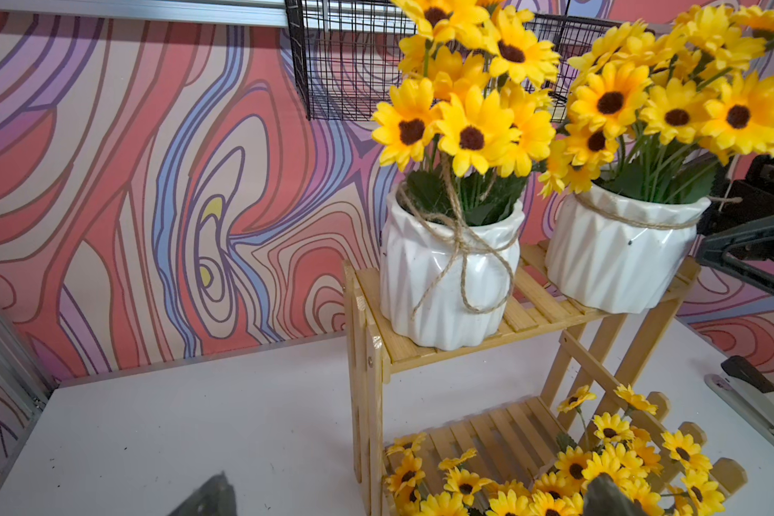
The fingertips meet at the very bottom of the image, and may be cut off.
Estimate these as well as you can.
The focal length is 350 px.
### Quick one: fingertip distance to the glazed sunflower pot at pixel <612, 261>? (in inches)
The glazed sunflower pot at pixel <612, 261> lies roughly 8.9 inches from the fingertips.

